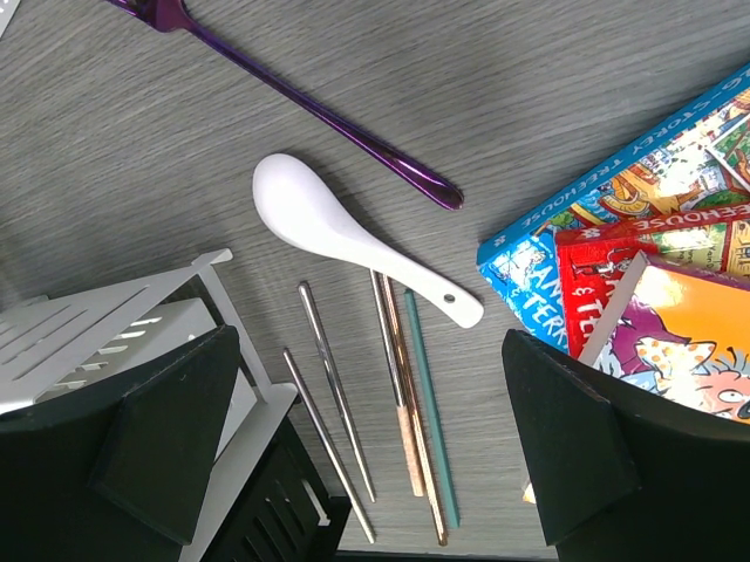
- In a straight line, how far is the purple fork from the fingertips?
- approx 0.178 m
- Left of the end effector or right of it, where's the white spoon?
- Left, that's it.
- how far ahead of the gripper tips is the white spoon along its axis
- 0.087 m forward.
